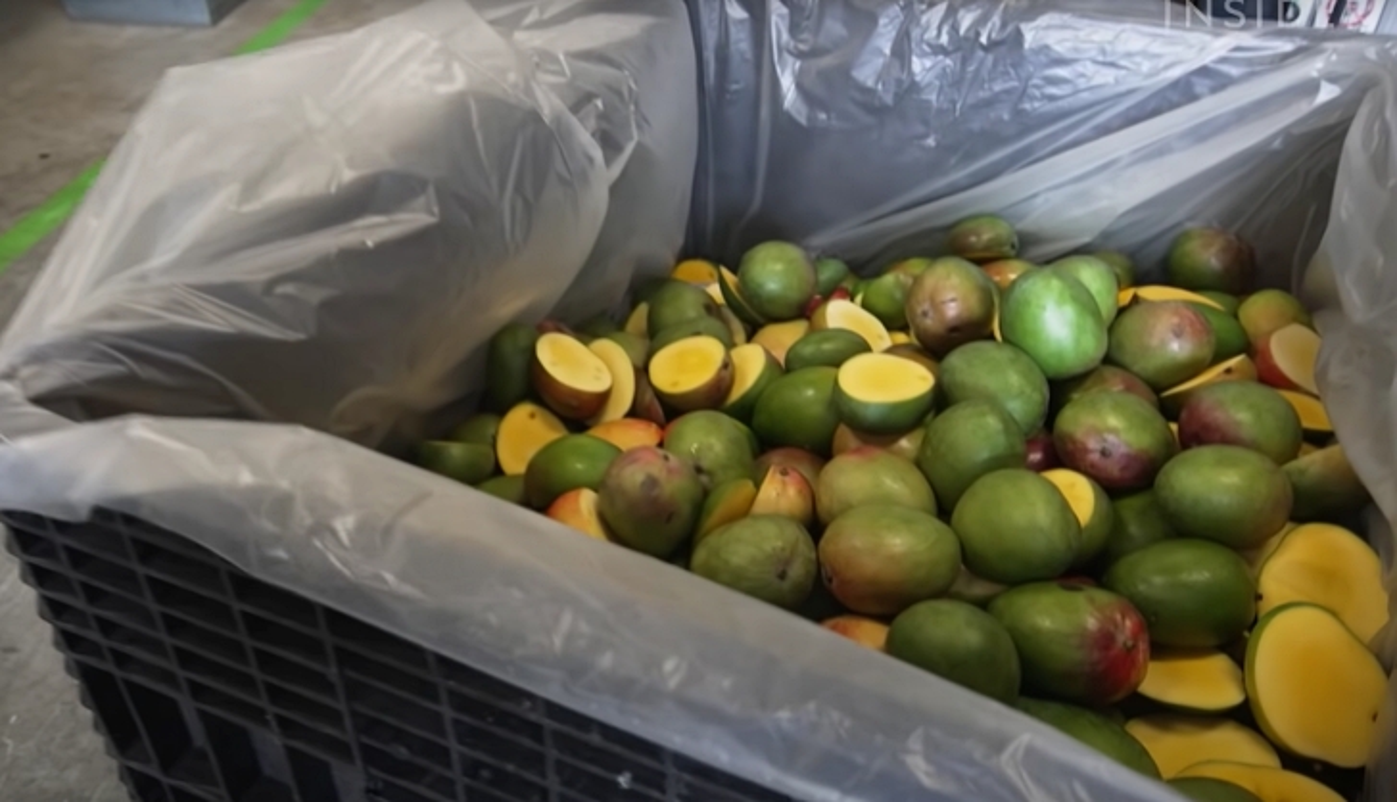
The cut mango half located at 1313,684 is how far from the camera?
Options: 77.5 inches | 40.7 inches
40.7 inches
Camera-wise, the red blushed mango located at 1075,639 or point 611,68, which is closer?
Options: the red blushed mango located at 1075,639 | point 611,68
the red blushed mango located at 1075,639
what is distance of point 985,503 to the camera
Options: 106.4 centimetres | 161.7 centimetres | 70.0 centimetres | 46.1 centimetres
106.4 centimetres
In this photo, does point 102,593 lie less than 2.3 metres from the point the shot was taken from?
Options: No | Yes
Yes
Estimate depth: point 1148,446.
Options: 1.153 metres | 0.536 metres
1.153 metres
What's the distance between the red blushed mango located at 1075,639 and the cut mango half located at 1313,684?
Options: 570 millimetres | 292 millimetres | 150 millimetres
150 millimetres
